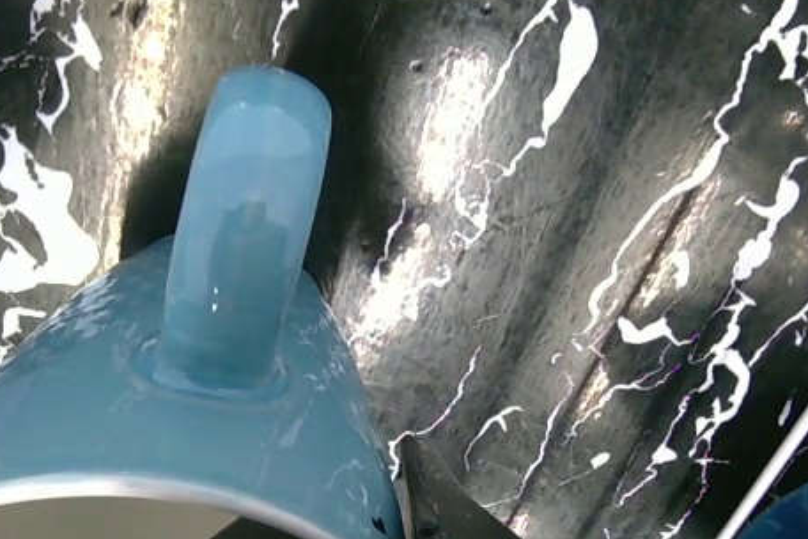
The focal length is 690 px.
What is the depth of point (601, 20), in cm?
15.0
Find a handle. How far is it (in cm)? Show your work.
Position in the image: (238, 220)
Edges: (207, 387), (281, 69)
Span in the image = sqrt((281 - 207)**2 + (387 - 69)**2) = 326 px
Real span ~ 4.0 cm
Distance from the camera = focal length * real span / span in the image = 690 * 4.0 / 326 = 8.5 cm
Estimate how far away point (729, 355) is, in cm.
20.2
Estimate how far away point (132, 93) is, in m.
0.151
